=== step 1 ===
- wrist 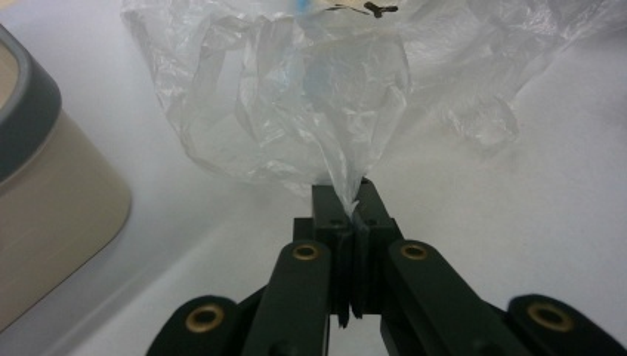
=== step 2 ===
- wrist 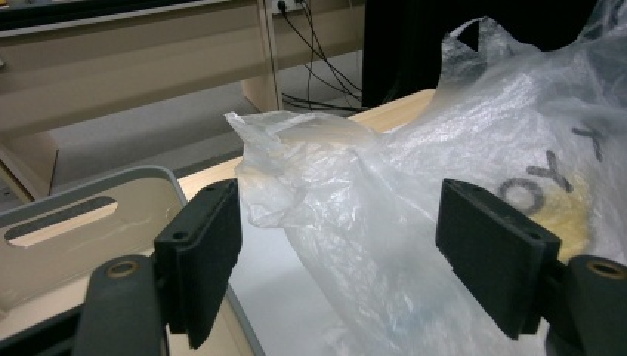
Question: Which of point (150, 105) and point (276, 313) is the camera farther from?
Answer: Farther: point (150, 105)

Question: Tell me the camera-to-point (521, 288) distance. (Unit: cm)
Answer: Approximately 7.0 centimeters.

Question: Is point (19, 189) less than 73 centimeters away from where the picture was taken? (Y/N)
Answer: N

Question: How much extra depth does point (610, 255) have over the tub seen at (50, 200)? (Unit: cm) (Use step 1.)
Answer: 3.5 centimeters, approximately.

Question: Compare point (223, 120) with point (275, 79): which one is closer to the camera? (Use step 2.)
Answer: Point (275, 79) is the nearer one.

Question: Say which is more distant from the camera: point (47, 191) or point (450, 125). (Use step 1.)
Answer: My answer is point (450, 125).

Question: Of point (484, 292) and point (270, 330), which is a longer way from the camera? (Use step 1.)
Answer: That's point (484, 292).

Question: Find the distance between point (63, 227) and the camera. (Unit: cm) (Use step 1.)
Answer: Close to 14.0 centimeters.

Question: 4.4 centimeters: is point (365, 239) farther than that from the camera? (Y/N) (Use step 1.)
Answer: Y

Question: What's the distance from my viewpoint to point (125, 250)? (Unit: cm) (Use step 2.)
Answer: I'd say 31.6 centimeters.

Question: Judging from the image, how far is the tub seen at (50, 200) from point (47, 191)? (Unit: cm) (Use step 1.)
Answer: Estimated: 0.6 centimeters.

